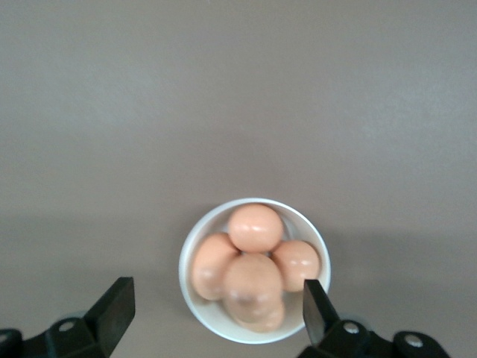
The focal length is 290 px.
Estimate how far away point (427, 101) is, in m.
0.269
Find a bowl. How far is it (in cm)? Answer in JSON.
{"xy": [211, 313], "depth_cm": 23.7}
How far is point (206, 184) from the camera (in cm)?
27.2
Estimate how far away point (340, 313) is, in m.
0.278
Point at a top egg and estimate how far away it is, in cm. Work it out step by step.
Position in the image: (256, 227)
Opposite edges: (228, 228), (282, 228)
Size in pixels = 282 - 228 = 54 px
Actual size ~ 4.3 cm
Distance = focal length * actual size / size in pixels = 290 * 4.3 / 54 = 23.1 cm
